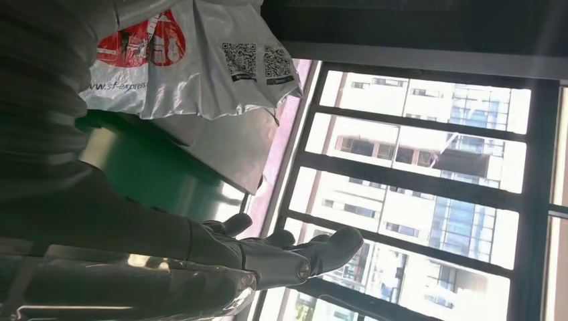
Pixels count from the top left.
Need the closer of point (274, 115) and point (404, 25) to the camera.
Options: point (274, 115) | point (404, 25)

point (404, 25)

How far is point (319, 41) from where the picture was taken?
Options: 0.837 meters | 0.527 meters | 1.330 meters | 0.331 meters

0.331 meters

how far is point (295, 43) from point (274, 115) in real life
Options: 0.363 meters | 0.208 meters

0.363 meters

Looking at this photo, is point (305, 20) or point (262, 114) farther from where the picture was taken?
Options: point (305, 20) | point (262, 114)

point (262, 114)

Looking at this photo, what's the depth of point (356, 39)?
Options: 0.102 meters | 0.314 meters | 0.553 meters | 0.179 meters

0.314 meters

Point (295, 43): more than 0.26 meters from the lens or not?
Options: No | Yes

Yes

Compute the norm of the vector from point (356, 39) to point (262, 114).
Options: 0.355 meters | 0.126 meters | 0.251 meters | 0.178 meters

0.355 meters

